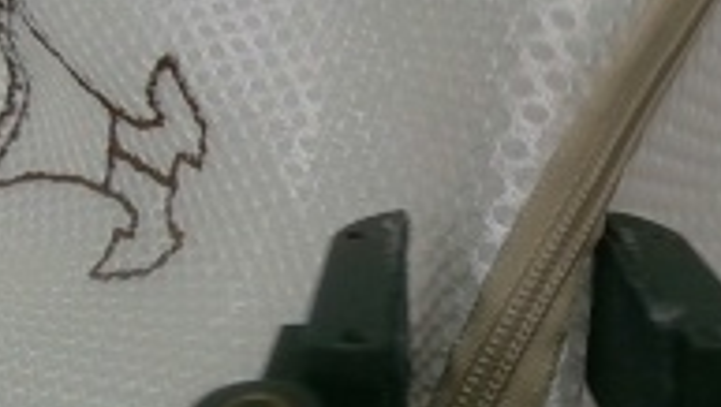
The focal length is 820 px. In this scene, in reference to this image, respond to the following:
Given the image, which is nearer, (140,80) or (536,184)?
(536,184)

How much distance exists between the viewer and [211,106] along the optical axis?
166mm

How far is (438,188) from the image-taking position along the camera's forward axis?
116 mm

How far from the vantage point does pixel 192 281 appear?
16.8 centimetres

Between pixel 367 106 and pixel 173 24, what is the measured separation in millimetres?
52

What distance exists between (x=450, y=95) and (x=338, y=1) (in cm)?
3.4

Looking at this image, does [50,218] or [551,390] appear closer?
[551,390]

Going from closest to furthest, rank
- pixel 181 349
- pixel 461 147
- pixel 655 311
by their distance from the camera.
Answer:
pixel 655 311, pixel 461 147, pixel 181 349

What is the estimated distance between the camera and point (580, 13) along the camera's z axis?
98mm

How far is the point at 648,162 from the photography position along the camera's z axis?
4.33 inches

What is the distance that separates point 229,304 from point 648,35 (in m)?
0.096

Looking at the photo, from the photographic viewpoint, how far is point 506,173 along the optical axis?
100mm

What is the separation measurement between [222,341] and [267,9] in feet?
0.204

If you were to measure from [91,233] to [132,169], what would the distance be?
0.017 m

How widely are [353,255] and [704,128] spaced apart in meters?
0.059

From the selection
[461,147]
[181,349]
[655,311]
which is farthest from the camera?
[181,349]

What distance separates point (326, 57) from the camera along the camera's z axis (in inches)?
5.72

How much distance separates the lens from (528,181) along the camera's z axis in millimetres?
97

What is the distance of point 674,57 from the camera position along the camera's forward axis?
100mm

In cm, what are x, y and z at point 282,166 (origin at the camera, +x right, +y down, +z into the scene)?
(-1.4, -0.7, 15.6)

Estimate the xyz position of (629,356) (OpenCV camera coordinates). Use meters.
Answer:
(0.028, 0.016, 0.081)

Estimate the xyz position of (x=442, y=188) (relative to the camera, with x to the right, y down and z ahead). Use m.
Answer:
(0.012, -0.002, 0.116)

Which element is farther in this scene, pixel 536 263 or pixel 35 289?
pixel 35 289
